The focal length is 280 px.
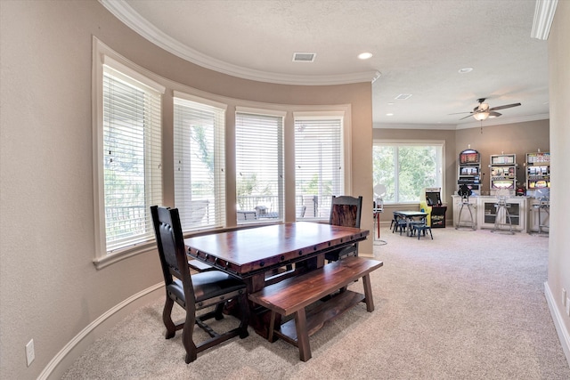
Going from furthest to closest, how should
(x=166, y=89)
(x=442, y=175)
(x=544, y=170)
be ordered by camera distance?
(x=442, y=175)
(x=544, y=170)
(x=166, y=89)

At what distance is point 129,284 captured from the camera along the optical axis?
8.87 ft

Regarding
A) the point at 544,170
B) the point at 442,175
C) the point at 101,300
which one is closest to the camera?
the point at 101,300

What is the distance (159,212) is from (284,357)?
4.44 ft

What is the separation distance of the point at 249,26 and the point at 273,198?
234 cm

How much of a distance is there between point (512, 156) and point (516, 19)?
5.79m

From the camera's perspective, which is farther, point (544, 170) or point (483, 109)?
point (544, 170)

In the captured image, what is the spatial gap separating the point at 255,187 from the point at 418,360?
2.93 m

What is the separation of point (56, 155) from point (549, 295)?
437cm

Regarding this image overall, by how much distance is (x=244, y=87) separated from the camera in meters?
4.12

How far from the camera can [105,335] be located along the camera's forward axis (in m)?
2.31

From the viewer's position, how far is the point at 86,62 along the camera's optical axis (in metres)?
2.17

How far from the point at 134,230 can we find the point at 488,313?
348cm

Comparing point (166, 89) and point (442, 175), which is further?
point (442, 175)

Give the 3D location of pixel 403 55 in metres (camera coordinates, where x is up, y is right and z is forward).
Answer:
(1.74, 1.54, 3.68)

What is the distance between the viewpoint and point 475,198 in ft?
24.5

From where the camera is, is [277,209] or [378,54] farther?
[277,209]

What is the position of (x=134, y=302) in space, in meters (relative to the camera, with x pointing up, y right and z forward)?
(-1.08, -1.44, 2.73)

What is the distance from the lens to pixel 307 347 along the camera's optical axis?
6.54 ft

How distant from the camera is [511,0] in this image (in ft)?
8.29

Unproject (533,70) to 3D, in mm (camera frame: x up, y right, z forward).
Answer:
(1755, 3660, 4176)

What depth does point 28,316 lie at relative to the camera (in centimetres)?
155

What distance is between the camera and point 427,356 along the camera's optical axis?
79.0 inches
